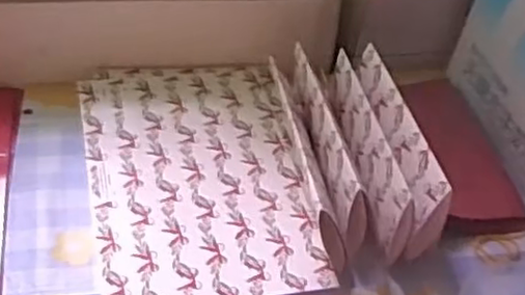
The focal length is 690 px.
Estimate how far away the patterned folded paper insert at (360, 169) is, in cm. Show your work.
Edge pixels: (341, 49), (408, 260)
Actual span: about 18.2 cm
Span in the image = sqrt((408 - 341)^2 + (260 - 49)^2) = 221 px
Distance = focal length * actual span / span in the image = 690 * 18.2 / 221 = 56.8 cm
